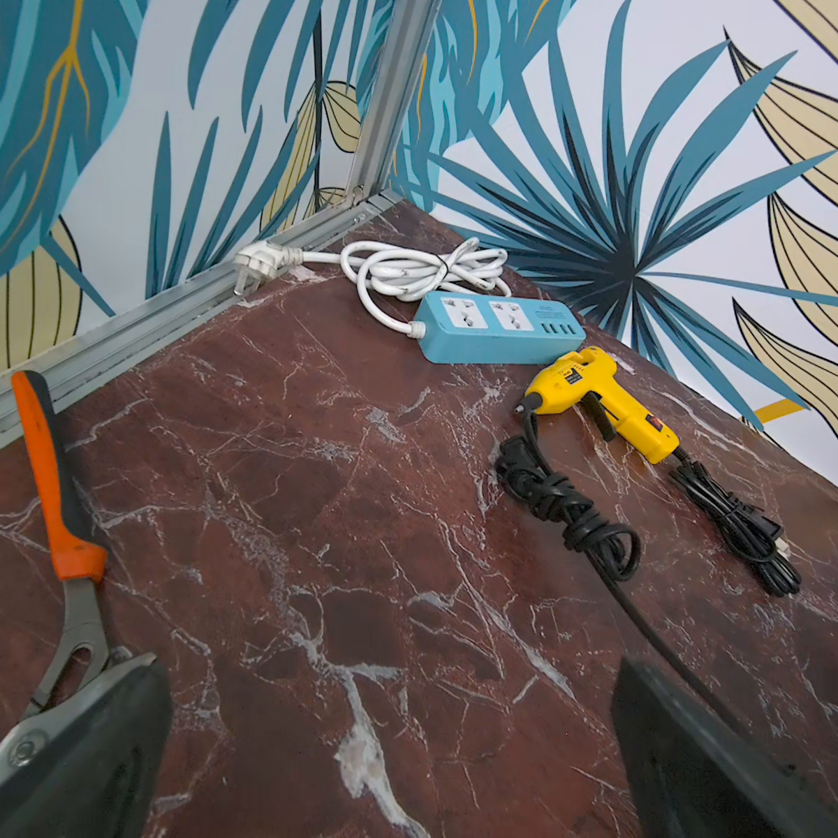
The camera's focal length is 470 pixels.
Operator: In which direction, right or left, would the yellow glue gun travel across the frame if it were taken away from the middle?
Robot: right
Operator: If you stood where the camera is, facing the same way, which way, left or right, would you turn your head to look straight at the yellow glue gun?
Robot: right
